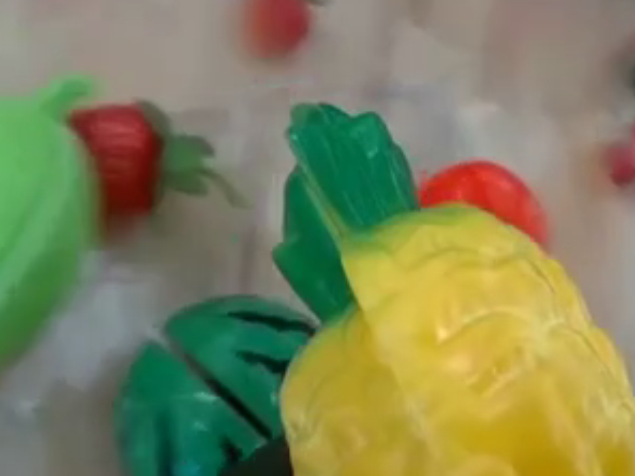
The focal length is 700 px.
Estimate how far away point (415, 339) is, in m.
0.076
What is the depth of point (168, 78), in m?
0.235
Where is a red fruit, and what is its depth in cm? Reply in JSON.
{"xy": [475, 183], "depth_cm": 24.7}
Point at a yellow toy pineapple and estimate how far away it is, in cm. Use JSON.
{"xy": [475, 457], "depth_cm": 7.2}
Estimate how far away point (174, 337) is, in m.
0.175
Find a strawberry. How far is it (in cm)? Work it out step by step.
Position in the image: (151, 157)
Opposite edges: (144, 102), (161, 196)
Size in the image = √((161 − 144)² + (196 − 102)²) = 96 px
Actual size ≈ 2.7 cm
Distance from the camera = focal length × actual size ÷ size in the image = 700 × 2.7 ÷ 96 = 19.7 cm
